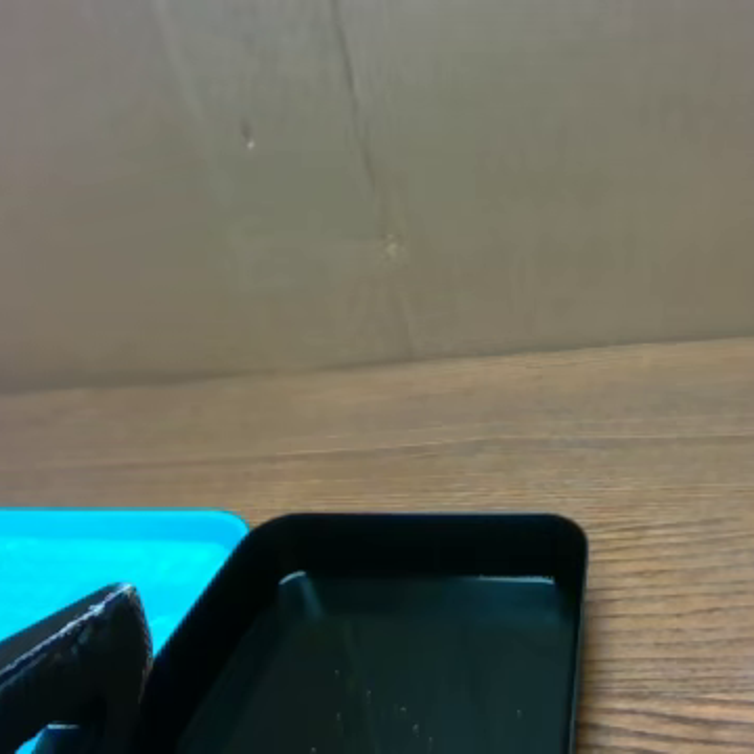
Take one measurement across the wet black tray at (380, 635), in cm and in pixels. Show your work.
Physical size ≈ 18.9 cm
Opposite edges: (174, 634), (581, 634)
Size in pixels = 581 - 174 = 407 px
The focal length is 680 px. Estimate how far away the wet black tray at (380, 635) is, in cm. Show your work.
Depth = focal length × physical size / size in pixels = 680 × 18.9 / 407 = 31.6 cm
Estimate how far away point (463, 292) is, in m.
0.622
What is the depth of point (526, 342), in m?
0.637
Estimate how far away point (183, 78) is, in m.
0.560
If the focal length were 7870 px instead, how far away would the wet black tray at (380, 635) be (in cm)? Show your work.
Depth = focal length × physical size / size in pixels = 7870 × 18.9 / 407 = 365.5 cm
